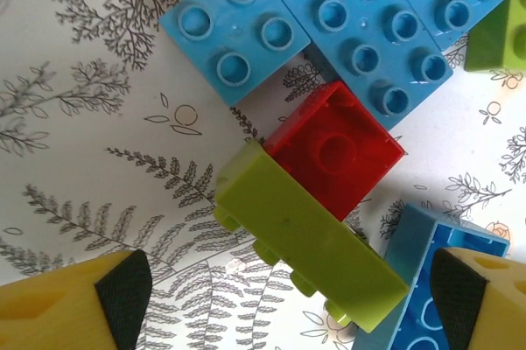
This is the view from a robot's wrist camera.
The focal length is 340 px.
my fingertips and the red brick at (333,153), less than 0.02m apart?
no
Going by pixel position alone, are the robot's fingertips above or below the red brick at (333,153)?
below
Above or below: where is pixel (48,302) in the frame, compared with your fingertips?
below
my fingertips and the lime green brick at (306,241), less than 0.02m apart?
yes
